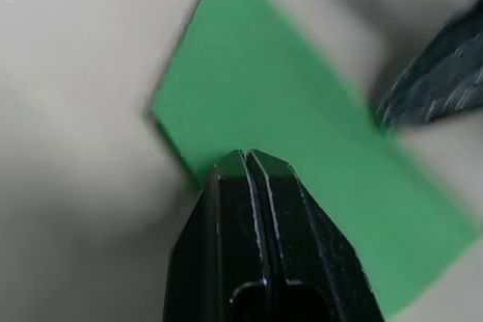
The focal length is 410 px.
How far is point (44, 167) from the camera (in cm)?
9.7
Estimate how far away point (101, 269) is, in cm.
8.6
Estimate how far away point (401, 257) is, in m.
0.098
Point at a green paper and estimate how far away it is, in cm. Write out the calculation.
Location: (247, 85)
Edges: (184, 34), (418, 294)
Size in the image = √((418 − 184)² + (294 − 34)²) = 350 px
True size ≈ 9.6 cm
Depth = focal length × true size / size in the image = 410 × 9.6 / 350 = 11.2 cm
